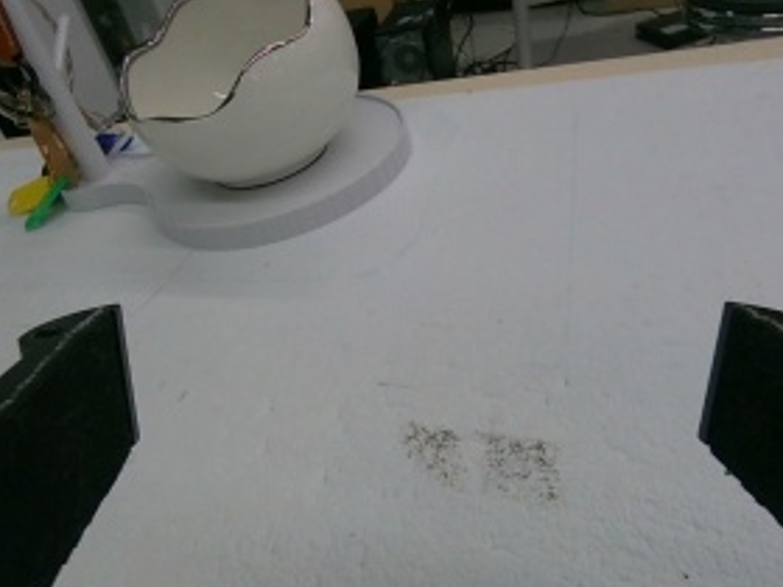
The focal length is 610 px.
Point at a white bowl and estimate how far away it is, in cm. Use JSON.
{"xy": [239, 82], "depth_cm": 28.9}
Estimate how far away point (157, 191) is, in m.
0.38
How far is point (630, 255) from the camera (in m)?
0.25
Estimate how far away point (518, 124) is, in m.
0.36
